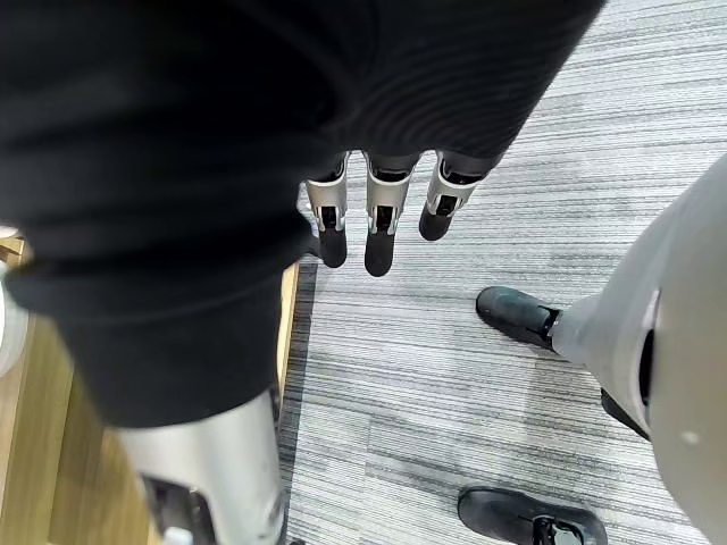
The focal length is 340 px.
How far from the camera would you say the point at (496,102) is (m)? 0.065
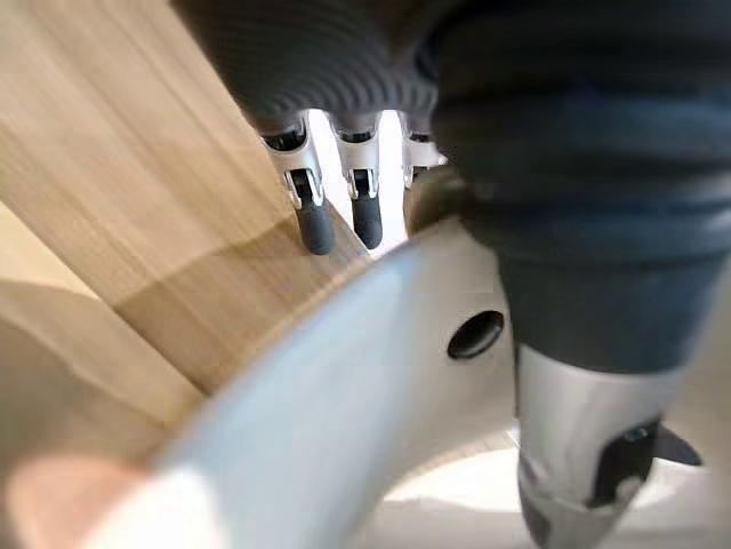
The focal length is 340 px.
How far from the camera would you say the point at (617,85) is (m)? 0.040
